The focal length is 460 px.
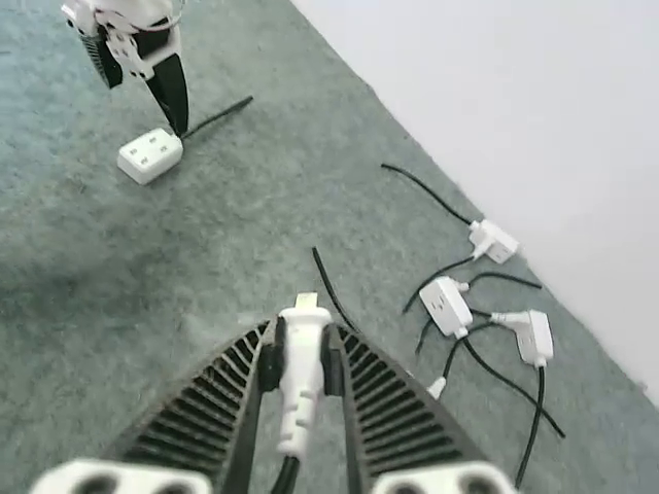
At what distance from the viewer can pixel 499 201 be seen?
57.4 centimetres

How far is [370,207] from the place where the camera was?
505 millimetres

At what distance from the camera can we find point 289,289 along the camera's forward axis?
0.400 metres

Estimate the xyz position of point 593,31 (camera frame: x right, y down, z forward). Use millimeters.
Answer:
(245, -210, 450)

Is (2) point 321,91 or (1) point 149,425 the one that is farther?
(2) point 321,91

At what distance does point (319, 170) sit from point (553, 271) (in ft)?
1.007

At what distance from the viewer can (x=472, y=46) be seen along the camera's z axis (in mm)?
532

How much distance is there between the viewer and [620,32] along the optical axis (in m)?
0.436

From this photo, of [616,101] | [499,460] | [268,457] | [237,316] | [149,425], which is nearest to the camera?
[149,425]

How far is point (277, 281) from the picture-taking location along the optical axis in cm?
39.9

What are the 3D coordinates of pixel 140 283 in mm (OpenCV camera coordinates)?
(-148, 26, 345)

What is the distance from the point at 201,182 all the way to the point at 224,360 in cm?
34.2

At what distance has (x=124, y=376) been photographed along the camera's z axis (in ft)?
1.004

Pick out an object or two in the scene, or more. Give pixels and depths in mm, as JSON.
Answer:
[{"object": "plug", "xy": [300, 375], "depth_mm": 123}]

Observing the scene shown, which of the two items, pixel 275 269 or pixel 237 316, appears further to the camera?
pixel 275 269

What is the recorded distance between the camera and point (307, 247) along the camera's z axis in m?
0.435

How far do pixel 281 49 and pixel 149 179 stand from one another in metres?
0.297

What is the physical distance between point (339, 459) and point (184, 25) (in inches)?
19.33
